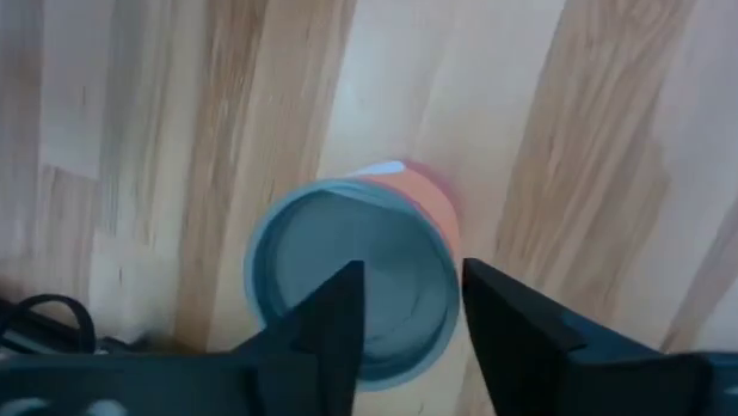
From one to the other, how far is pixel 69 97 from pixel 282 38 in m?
0.133

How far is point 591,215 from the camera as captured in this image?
6.64 inches

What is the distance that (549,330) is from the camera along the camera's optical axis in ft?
0.211

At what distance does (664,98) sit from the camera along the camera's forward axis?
0.154 metres

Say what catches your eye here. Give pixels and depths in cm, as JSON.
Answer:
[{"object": "silvery-blue lid", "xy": [391, 268], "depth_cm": 11.3}]

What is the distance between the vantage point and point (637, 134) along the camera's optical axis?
15.8cm

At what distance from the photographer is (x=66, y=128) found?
0.225 m

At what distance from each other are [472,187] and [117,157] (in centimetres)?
19.6

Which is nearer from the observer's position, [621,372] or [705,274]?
[621,372]

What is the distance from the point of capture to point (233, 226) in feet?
0.695

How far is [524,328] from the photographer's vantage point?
69 mm

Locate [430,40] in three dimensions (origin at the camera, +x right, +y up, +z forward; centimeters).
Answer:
(2.7, 7.4, 17.1)

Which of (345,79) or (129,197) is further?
(129,197)

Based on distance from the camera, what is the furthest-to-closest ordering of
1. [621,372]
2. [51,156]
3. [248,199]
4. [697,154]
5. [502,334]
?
[51,156]
[248,199]
[697,154]
[502,334]
[621,372]

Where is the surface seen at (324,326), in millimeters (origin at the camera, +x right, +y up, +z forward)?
(-8, -21, 67)

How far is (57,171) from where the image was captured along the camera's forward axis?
232 mm

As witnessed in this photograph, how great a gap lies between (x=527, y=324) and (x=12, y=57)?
299mm

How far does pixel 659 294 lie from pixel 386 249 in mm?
139
